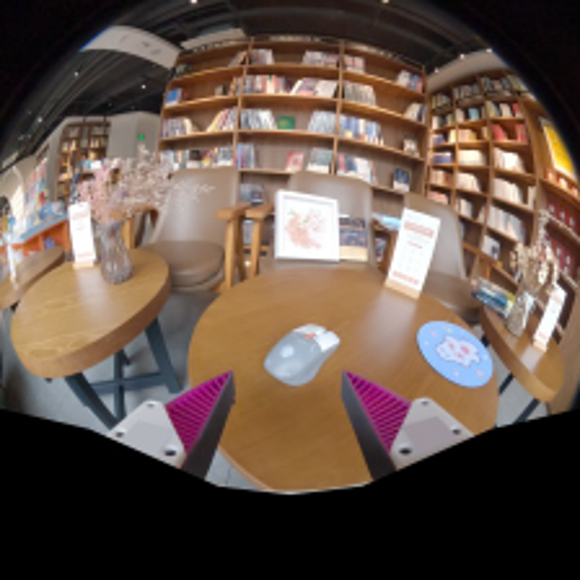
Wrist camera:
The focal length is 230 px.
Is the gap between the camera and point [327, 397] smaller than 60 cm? Yes
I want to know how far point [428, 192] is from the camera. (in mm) 3063 mm
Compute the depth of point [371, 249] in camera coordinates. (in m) 1.057 m
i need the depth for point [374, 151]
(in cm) 177.9 cm
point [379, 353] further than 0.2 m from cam Yes
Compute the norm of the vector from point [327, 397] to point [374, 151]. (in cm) 224.0 cm
